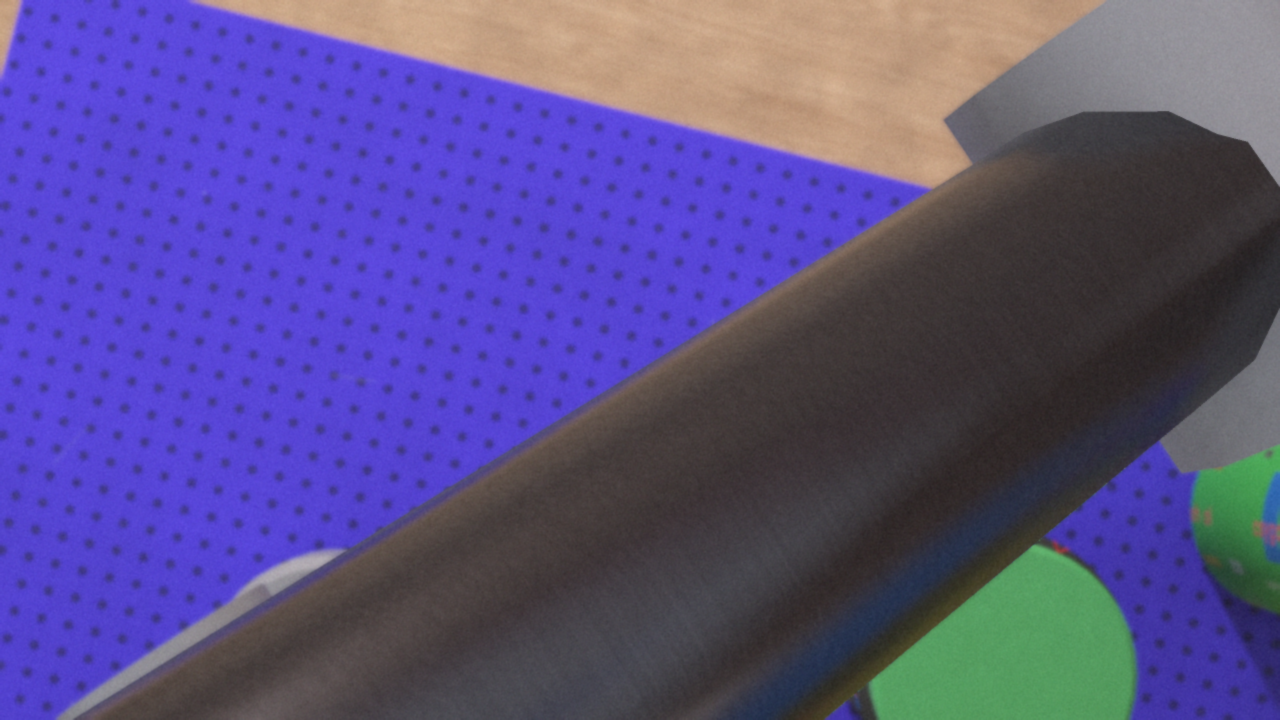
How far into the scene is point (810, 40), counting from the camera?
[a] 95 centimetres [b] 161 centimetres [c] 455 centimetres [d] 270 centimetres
[b]
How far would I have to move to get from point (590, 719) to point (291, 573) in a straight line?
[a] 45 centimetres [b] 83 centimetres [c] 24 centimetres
[a]
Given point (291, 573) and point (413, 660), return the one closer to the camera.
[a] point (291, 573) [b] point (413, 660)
[b]
